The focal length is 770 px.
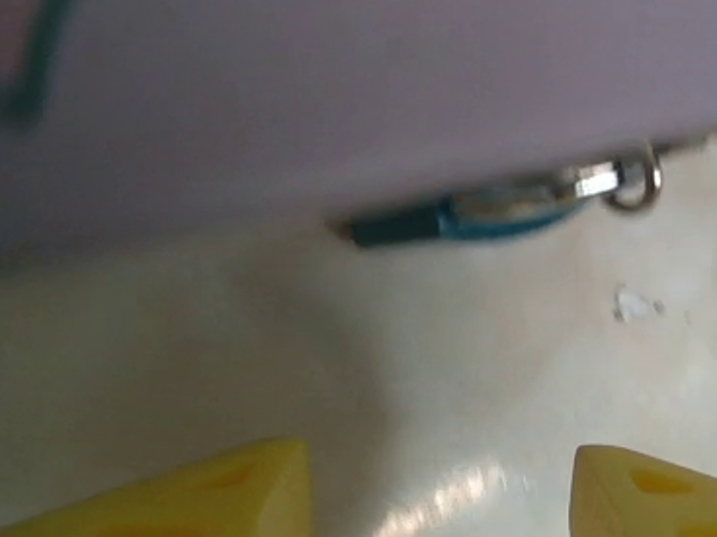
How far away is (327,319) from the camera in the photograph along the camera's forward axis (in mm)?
108

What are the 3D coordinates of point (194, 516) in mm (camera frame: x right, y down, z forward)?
(-15, 23, 76)

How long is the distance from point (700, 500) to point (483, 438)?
4.7 cm

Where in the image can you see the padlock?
(489, 211)

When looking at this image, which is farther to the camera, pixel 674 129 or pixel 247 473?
pixel 247 473

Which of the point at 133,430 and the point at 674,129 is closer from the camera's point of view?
the point at 674,129

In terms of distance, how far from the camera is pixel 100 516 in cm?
7.6

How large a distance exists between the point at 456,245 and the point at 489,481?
0.037m

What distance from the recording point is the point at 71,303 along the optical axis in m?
0.095

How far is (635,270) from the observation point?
0.428ft

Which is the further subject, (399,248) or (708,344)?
(708,344)

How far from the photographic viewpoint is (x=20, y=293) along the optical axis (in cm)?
9.3

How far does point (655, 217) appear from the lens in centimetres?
13.2

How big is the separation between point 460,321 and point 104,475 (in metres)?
0.052

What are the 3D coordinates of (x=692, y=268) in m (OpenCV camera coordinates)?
(0.061, 0.000, 0.136)

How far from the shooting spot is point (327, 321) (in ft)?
0.355

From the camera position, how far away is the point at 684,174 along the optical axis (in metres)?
0.135

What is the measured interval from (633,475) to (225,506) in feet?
0.137
